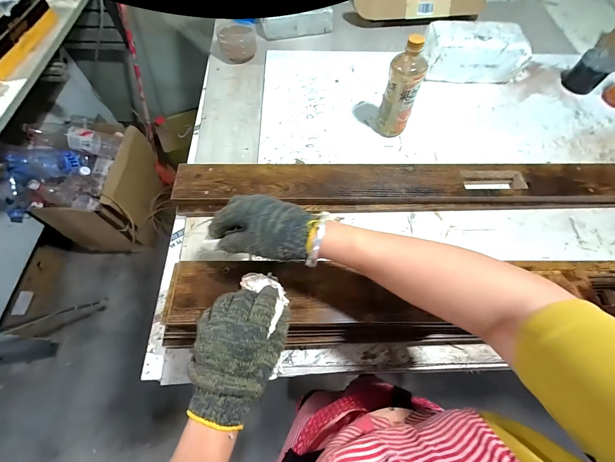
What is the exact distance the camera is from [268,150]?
2.094ft

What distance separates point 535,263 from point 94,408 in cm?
170.1

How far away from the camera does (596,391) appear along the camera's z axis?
6.74 inches

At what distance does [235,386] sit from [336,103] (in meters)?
0.671

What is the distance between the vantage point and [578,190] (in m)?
0.563

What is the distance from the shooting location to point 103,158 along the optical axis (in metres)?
1.161

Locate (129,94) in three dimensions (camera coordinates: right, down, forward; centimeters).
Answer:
(-99.3, -76.0, 152.8)

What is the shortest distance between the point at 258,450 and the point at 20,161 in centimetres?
134.6

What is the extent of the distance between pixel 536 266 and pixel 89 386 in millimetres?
1701

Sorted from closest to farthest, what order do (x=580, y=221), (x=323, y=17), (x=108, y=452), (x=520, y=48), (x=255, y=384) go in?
(x=255, y=384) → (x=580, y=221) → (x=520, y=48) → (x=323, y=17) → (x=108, y=452)

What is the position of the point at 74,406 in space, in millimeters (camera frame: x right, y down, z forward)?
(-1033, 778, 1218)

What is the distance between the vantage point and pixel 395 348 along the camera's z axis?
17.20 inches

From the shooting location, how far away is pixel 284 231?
0.292 metres

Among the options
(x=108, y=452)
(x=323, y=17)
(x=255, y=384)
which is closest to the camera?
(x=255, y=384)

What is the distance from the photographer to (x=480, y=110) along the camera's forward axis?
72.9 cm

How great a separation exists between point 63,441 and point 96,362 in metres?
0.293

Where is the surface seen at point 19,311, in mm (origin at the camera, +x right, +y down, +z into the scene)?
(-1328, 369, 1267)

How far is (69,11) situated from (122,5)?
11.33 inches

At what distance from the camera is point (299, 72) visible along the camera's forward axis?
0.771 metres

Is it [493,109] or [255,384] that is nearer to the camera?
[255,384]

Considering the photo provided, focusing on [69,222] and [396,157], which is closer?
[396,157]

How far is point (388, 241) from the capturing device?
27.9 cm

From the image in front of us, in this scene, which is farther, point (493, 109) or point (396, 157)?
point (493, 109)
